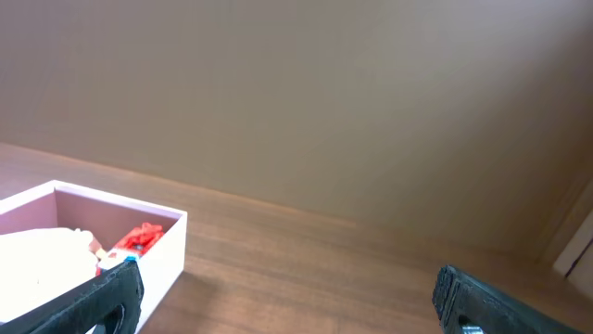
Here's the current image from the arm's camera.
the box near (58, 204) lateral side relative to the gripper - Left.
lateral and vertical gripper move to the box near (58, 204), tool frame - Left by 32 centimetres and down by 14 centimetres.
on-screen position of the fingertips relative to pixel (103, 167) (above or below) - Below.
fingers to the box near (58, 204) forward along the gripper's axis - 27 centimetres.
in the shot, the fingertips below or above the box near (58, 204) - Below.
